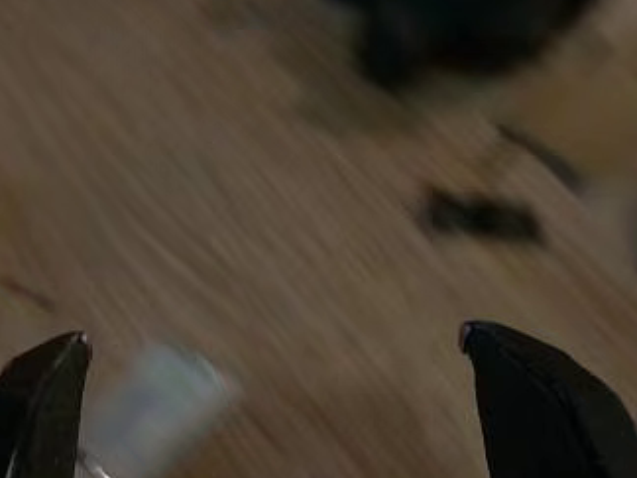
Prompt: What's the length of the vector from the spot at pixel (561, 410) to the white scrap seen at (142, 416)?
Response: 11.6 cm

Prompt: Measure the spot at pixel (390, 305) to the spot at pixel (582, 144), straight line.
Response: 9.8 cm

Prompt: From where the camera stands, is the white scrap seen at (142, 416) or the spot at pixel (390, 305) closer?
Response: the white scrap seen at (142, 416)

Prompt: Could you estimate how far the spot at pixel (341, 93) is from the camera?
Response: 27.2 cm

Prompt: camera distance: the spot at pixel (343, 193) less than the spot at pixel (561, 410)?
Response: no

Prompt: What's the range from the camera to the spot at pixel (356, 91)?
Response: 27.4 cm

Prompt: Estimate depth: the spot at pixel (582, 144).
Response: 26.6 cm

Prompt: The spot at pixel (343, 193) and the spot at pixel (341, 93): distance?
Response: 5.0 cm

